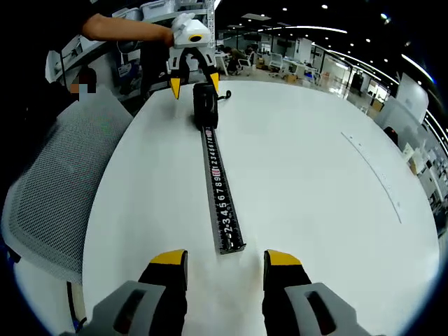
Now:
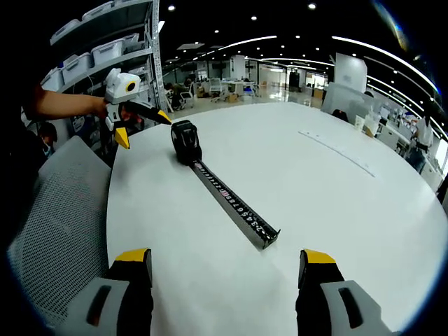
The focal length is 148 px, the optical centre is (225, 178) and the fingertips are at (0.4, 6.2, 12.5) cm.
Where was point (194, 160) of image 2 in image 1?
[207, 126]
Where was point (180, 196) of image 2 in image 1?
[175, 161]
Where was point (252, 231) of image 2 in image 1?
[217, 229]
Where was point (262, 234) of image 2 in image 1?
[227, 237]
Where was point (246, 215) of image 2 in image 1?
[224, 207]
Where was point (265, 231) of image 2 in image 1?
[232, 236]
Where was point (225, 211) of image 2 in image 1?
[207, 194]
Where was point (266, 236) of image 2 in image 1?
[230, 242]
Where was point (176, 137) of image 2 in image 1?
[194, 98]
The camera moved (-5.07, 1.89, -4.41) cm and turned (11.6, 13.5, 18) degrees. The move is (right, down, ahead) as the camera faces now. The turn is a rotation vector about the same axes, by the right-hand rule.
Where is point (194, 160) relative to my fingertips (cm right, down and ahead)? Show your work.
Same point in image 1: (207, 126)
Lens distortion: small
With the camera's turn undone = (207, 126) rotated by (-11.6, -13.5, -18) degrees = (161, 169)
Parallax in x = 161 - 194 = -33 px
Pixels from centre = 161 - 225 = -64 px
Depth = (focal length × move right - pixels from centre × move ahead) / parallax = (148 × (-5.07) - (-64) × (-4.41)) / (-33) = (-750.36 - 282.24) / (-33) = -1032.6 / (-33) = 31.3 cm
Right of the camera ≈ -6.8 cm
Down from the camera ≈ -3.8 cm
Offset = (right, down, depth) - fingertips = (-6.8, -3.8, 31.3) - (0.4, 6.2, 12.5) = (-7.2, -10.0, 18.8) cm
Between the fingers? no
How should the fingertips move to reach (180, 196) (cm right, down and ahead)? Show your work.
Same point in image 1: (175, 161)
Lens distortion: small
With the camera's turn undone = (175, 161) rotated by (-11.6, -13.5, -18) degrees = (133, 215)
Parallax in x = 133 - 180 = -47 px
Pixels from centre = 133 - 225 = -92 px
Depth = (focal length × move right - pixels from centre × move ahead) / parallax = (148 × (-5.07) - (-92) × (-4.41)) / (-47) = (-750.36 - 405.72) / (-47) = -1156.08 / (-47) = 24.6 cm
Right of the camera ≈ -7.9 cm
Down from the camera ≈ 3.1 cm
Offset = (right, down, depth) - fingertips = (-7.9, 3.1, 24.6) - (0.4, 6.2, 12.5) = (-8.3, -3.1, 12.1) cm
Between the fingers? no
